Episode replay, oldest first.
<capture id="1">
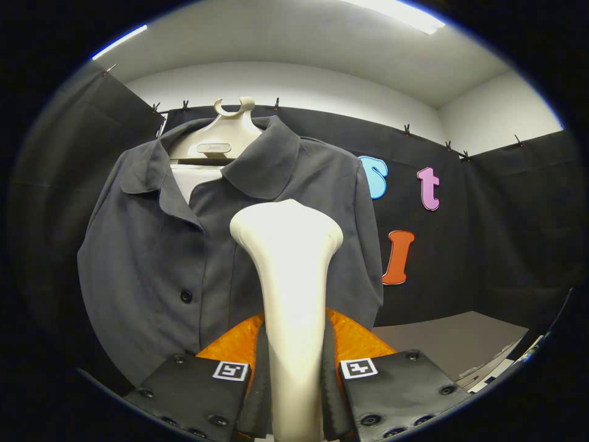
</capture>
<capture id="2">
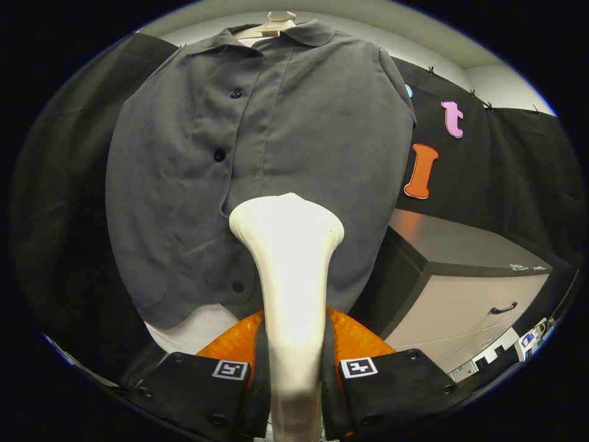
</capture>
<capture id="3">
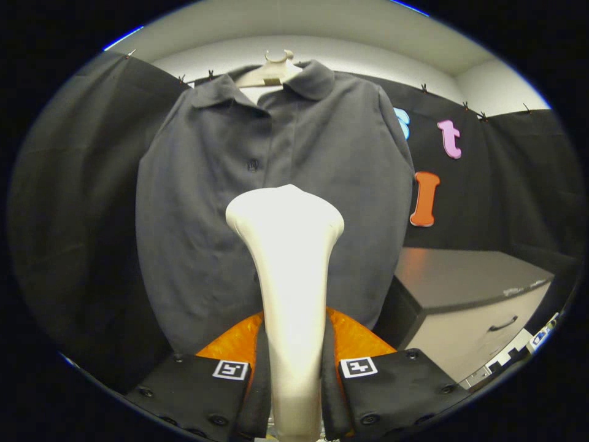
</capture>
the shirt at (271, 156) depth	0.264 m.
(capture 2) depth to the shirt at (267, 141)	0.230 m.
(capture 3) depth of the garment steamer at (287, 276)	0.114 m.
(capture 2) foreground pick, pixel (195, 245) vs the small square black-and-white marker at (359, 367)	The small square black-and-white marker at (359, 367).
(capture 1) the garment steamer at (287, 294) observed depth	0.111 m.
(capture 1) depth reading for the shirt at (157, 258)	0.197 m.
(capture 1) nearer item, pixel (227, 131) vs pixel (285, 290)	Pixel (285, 290).
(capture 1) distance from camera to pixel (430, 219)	0.988 m.
